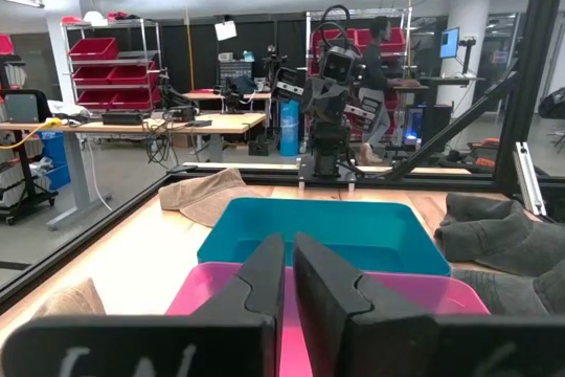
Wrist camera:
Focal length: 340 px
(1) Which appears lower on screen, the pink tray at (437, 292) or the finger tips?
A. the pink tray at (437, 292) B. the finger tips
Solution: A.
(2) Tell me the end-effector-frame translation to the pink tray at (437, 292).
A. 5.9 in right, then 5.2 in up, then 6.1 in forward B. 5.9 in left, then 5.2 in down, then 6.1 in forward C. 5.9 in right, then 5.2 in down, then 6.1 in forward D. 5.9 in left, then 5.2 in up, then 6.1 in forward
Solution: C.
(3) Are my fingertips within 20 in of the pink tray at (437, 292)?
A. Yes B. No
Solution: A.
